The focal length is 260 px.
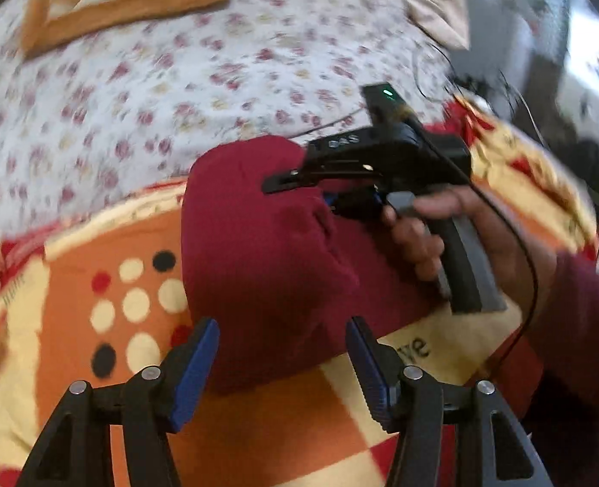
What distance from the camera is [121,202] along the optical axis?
322 mm

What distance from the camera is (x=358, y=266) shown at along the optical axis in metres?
0.228

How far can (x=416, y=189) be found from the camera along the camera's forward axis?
7.67 inches

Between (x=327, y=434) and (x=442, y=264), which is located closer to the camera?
(x=327, y=434)

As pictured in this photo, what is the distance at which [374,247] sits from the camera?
0.792 ft

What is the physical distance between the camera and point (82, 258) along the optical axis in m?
0.240

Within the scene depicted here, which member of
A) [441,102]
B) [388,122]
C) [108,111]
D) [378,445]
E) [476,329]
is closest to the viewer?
[378,445]

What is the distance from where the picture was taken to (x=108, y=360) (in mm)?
152

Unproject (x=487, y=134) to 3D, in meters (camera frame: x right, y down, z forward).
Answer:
(0.406, -0.234, 0.424)

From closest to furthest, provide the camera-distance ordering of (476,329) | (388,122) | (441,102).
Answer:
(388,122)
(476,329)
(441,102)

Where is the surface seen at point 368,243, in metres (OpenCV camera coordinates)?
(0.066, -0.001, 0.246)

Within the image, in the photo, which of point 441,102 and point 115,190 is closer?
point 115,190

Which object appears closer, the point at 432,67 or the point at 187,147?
the point at 187,147

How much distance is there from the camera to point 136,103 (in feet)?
1.004

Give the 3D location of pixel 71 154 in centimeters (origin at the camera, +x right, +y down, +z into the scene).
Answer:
(-33.8, -13.9, 26.9)

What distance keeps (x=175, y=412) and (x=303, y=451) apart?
0.121m

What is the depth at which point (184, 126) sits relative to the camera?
13.55 inches

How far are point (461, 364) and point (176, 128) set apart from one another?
1.497 feet

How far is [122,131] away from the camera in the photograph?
0.994 ft

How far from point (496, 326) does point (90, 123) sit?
1.920ft

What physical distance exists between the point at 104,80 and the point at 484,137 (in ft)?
2.342

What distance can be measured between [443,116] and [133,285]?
694 mm

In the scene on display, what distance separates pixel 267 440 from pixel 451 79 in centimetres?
102.0
